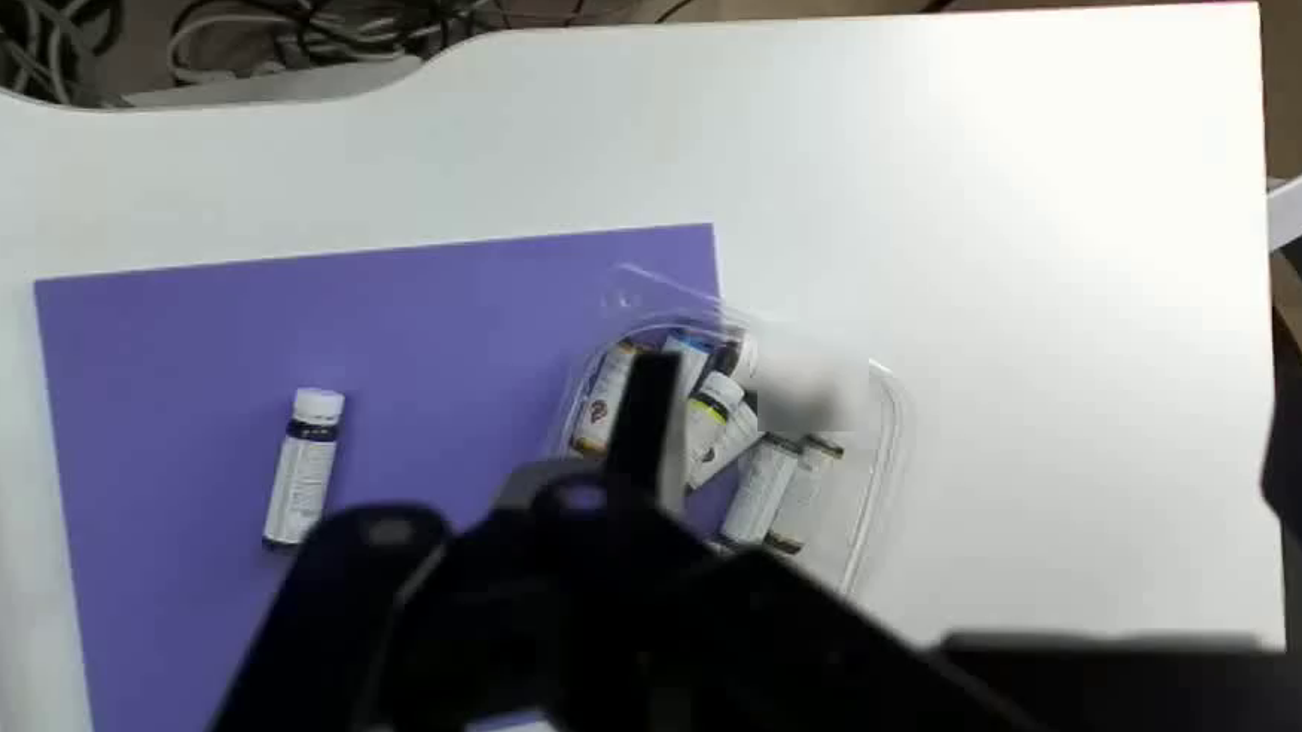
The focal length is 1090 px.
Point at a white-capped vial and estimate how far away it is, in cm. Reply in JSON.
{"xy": [307, 454], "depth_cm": 52.5}
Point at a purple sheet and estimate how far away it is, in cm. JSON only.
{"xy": [447, 328], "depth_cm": 56.3}
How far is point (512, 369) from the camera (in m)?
0.575
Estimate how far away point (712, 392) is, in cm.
57.6
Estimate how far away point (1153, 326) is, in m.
0.680
